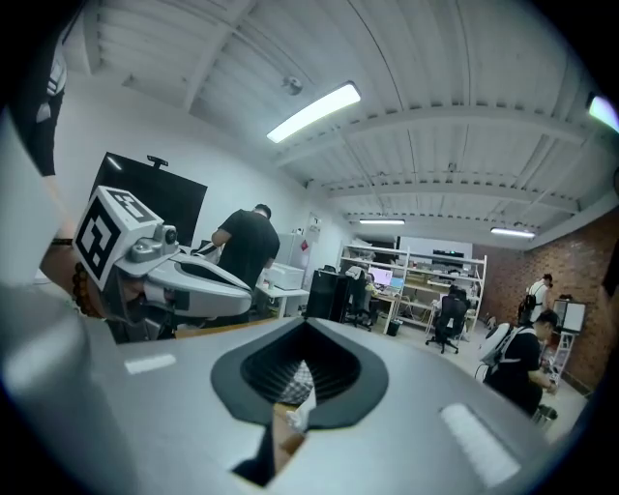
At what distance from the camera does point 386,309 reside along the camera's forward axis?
2.941 m
